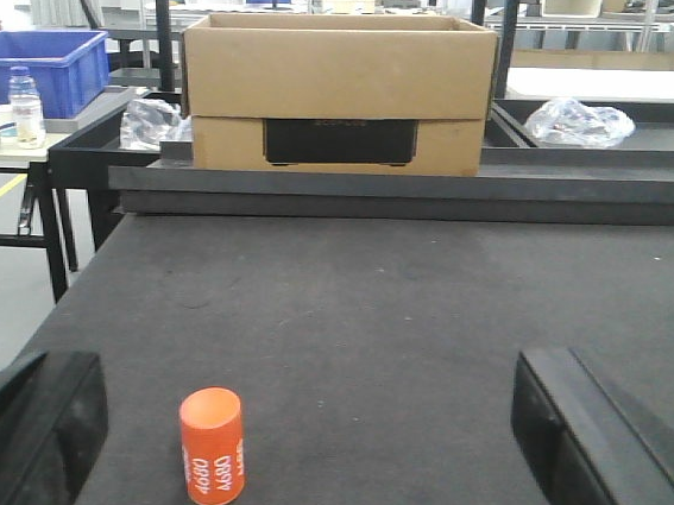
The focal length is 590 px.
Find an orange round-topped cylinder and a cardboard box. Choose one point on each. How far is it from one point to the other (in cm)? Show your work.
Orange round-topped cylinder: pixel (210, 412), depth ≈ 44.4 cm
Cardboard box: pixel (315, 94), depth ≈ 88.4 cm
Gap in the image plane ≈ 34.4 cm
Depth gap = 88.4 − 44.4 = 44.0 cm
Total distance = √(gap in the image plane² + depth gap²) = √(34.4² + 44.0²) = 55.9 cm
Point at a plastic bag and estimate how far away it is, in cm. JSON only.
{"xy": [564, 121], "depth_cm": 160.5}
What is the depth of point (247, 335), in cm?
66.5
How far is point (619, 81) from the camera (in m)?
2.168
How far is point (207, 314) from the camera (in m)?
0.701
